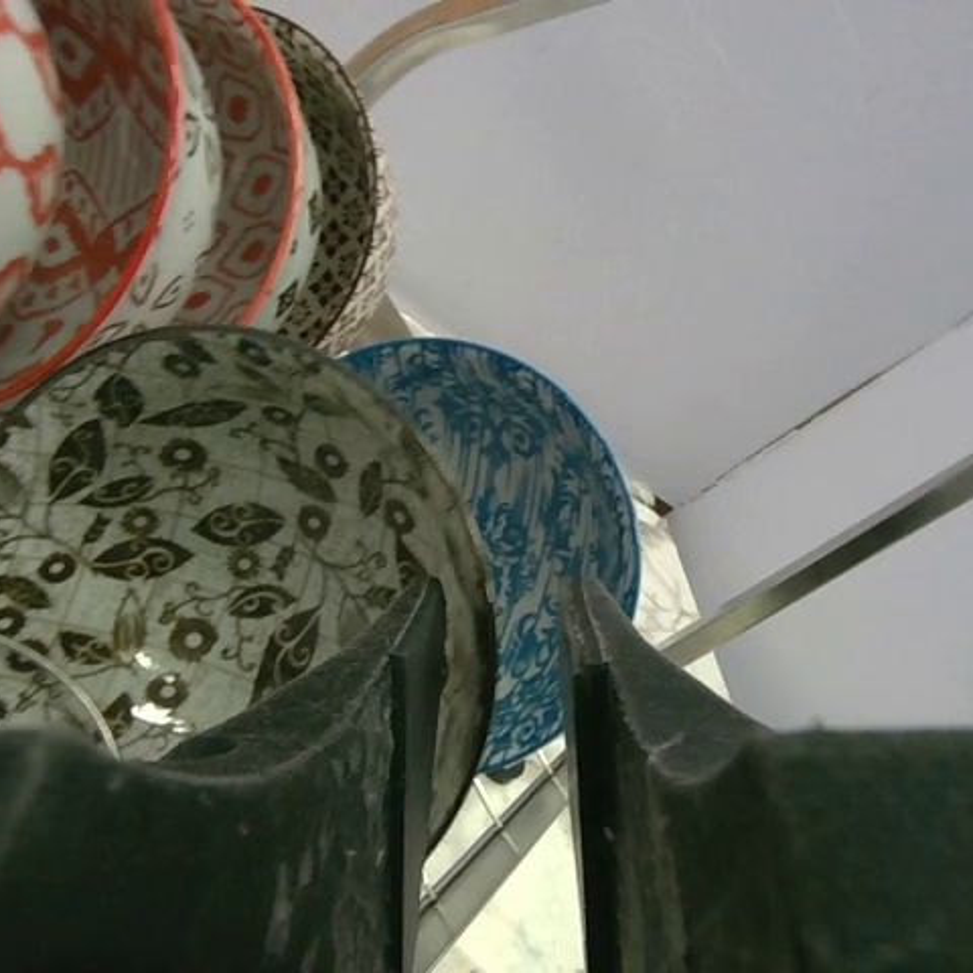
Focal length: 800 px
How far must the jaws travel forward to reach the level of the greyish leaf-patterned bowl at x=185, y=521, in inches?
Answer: 1.4 inches
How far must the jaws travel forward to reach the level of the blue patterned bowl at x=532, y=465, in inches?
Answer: 3.2 inches
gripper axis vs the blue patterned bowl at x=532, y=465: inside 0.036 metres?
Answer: no
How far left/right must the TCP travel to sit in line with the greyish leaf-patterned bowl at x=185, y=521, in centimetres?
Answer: 7.6 centimetres to the left
